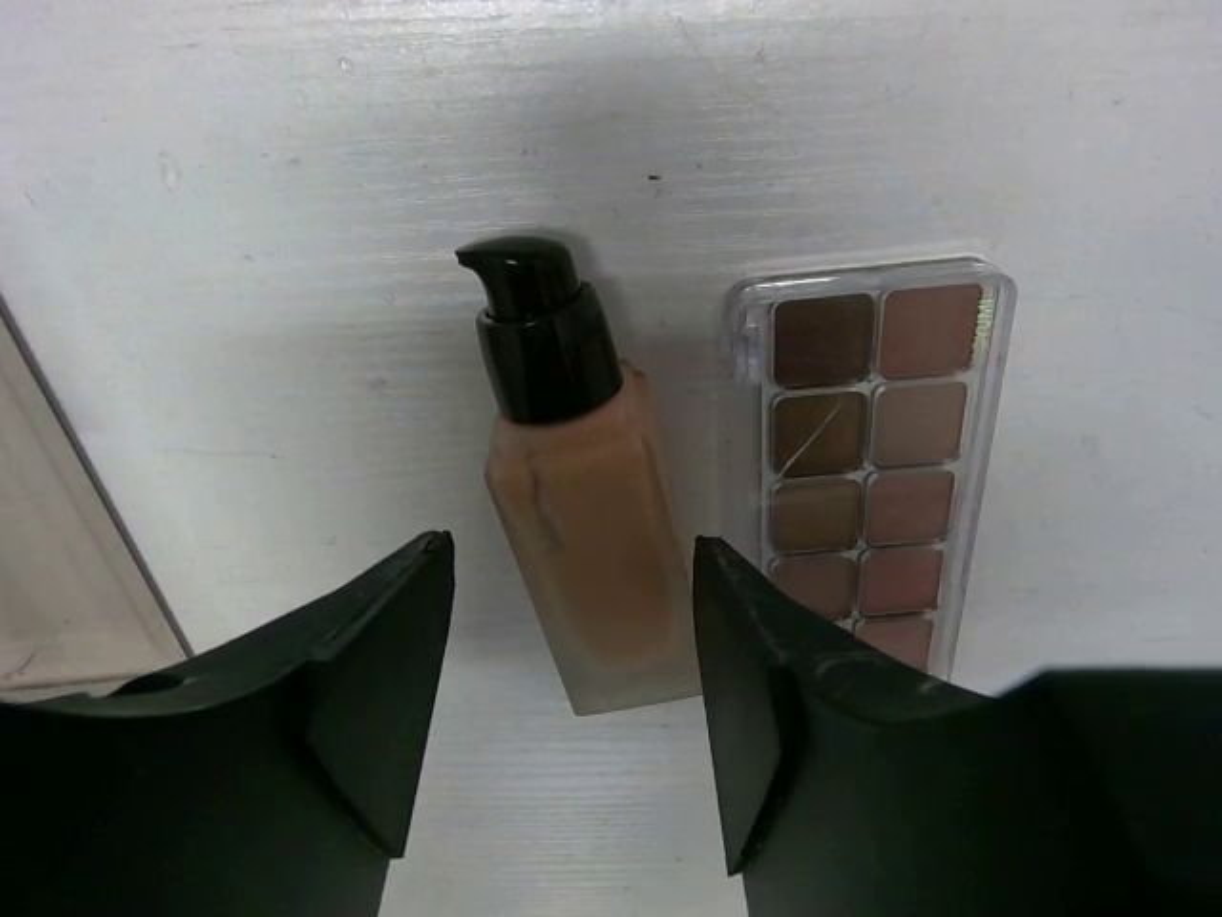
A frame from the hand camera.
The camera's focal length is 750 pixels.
the brown eyeshadow palette @ (860, 409)–the beige foundation bottle @ (575, 459) distance ... 0.064 meters
required jaw opening for the beige foundation bottle ... 0.031 meters
the brown eyeshadow palette/the beige foundation bottle farther from lens ... The brown eyeshadow palette
